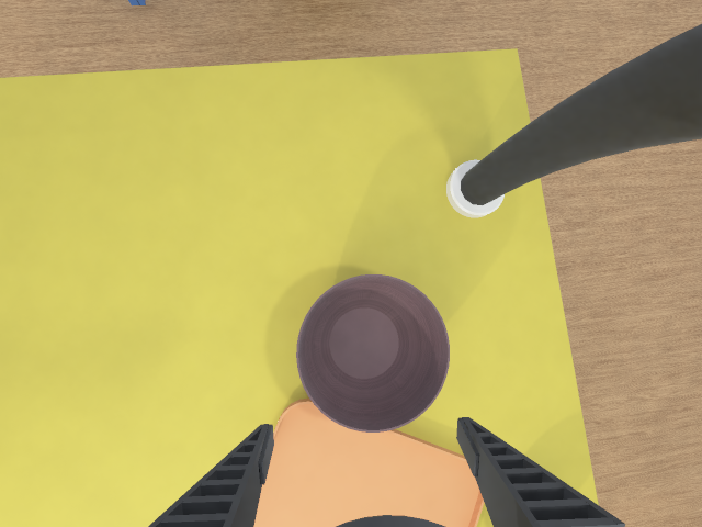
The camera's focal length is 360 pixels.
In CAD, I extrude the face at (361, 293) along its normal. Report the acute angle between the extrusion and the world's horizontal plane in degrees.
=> 34
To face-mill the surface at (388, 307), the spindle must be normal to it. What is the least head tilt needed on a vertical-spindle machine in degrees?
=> 48
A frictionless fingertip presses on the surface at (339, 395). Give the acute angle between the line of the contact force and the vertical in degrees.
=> 60
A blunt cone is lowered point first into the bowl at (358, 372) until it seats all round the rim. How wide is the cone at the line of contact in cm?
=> 18.6
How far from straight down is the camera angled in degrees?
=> 8
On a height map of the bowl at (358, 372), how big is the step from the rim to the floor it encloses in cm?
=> 9.7
